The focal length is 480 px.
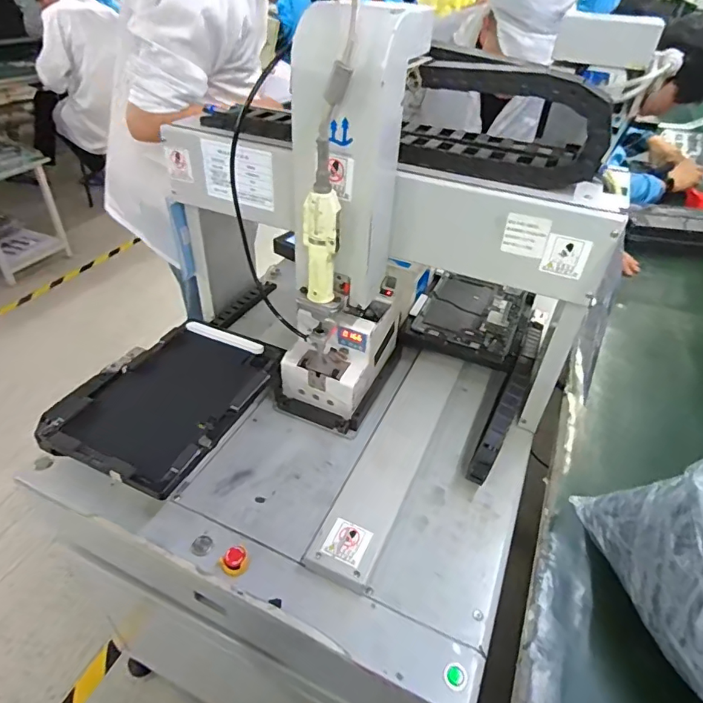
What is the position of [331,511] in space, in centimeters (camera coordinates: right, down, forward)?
(-2.5, 20.7, 62.6)

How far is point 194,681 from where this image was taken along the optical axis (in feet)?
3.360

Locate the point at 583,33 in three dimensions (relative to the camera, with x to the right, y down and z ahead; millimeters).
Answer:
(271, -371, 564)

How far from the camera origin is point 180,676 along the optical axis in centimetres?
102.6

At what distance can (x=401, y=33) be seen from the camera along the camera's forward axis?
48.2 cm

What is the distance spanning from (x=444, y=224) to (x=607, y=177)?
0.208 metres

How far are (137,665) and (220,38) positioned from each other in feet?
4.079

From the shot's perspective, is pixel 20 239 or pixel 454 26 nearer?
pixel 454 26

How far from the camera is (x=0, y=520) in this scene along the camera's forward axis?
122.7 centimetres

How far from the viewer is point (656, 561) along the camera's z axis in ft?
1.498

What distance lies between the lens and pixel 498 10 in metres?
0.914

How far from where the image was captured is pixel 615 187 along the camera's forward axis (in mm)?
606

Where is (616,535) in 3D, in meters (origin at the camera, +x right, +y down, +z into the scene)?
(0.292, 0.202, 0.533)

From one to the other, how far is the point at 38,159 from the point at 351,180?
194.8 cm

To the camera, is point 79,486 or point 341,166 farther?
point 79,486

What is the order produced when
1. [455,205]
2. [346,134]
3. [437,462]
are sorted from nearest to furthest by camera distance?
1. [346,134]
2. [455,205]
3. [437,462]

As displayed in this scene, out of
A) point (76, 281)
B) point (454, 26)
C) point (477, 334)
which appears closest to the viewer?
point (477, 334)

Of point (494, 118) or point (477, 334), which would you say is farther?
point (494, 118)

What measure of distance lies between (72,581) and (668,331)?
137.5 centimetres

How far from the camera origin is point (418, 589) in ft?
1.858

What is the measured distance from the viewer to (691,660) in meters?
0.407

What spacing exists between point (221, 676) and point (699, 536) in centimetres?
99.4

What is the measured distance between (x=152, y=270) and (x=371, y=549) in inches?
65.64
